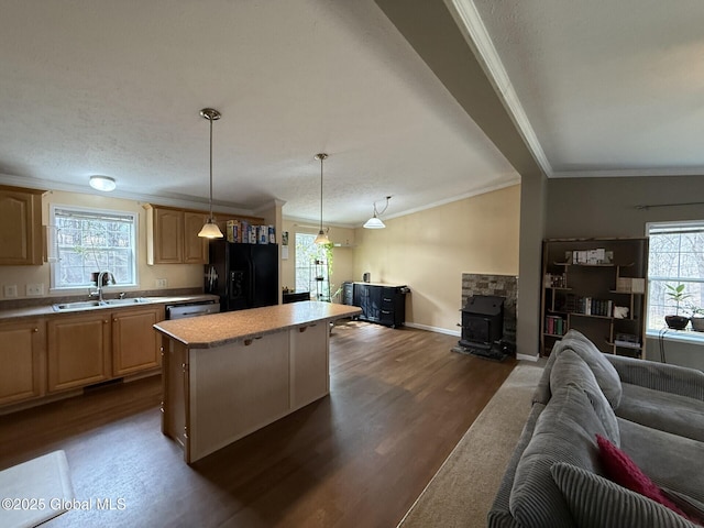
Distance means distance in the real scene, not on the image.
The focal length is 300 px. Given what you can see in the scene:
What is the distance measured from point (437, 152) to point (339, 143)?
123 cm

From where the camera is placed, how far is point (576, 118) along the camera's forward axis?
2633mm

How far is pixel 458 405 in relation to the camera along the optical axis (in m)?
3.02

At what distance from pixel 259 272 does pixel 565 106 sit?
3875 mm

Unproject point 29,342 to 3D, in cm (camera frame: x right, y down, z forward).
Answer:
(-296, 72, 279)

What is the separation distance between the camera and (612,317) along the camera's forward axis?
386 centimetres

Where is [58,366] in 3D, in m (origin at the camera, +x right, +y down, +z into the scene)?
(-2.84, 0.99, 2.94)

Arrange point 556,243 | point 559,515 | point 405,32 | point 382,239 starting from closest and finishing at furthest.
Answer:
1. point 559,515
2. point 405,32
3. point 556,243
4. point 382,239

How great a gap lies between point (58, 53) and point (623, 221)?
5675mm

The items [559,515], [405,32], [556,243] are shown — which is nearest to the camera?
[559,515]

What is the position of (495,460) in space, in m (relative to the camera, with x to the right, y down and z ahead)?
(1.03, 1.41, 2.19)

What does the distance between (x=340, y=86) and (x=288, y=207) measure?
340cm

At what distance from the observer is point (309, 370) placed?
3004mm

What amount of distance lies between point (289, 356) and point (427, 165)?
2836 mm

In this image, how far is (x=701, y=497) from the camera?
132cm

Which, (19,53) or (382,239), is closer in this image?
(19,53)

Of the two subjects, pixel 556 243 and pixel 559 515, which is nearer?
pixel 559 515

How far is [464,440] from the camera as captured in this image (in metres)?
2.42

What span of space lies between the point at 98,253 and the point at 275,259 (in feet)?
6.95

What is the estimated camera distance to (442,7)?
54.8 inches

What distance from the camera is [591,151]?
3396mm

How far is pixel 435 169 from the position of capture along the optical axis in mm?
4082

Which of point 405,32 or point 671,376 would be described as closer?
point 405,32
